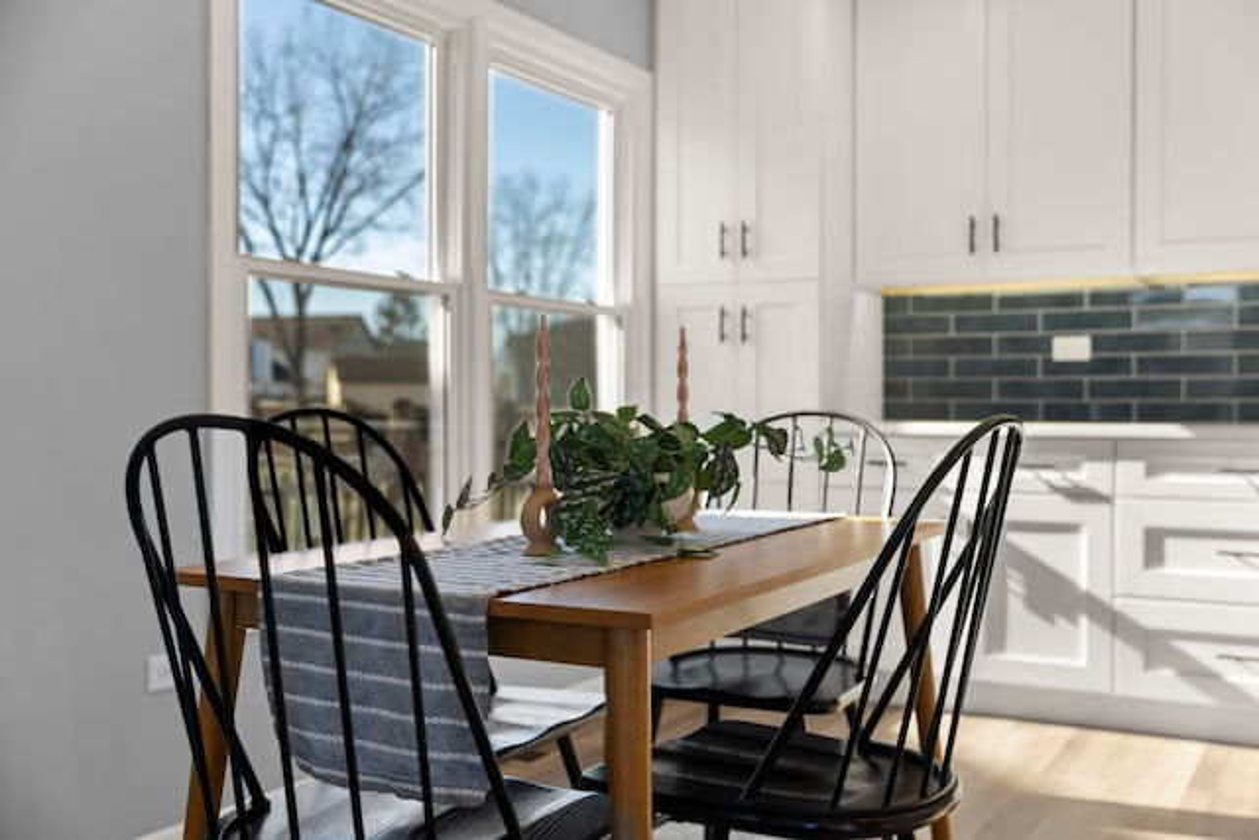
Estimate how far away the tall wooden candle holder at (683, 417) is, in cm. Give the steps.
Opposite edges: (684, 327), (689, 530)
Physical span ≈ 37.3 cm
Apparent span = √((689 − 684)² + (530 − 327)²) = 203 px
Focal length ≈ 1310 px
Distance = focal length × physical span / apparent span = 1310 × 37.3 / 203 = 240.7 cm
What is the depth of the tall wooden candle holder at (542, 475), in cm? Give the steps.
Opposite edges: (547, 317), (531, 556)
Physical span ≈ 36.8 cm
Apparent span = √((547 − 531)² + (556 − 317)²) = 240 px
Distance = focal length × physical span / apparent span = 1310 × 36.8 / 240 = 200.9 cm
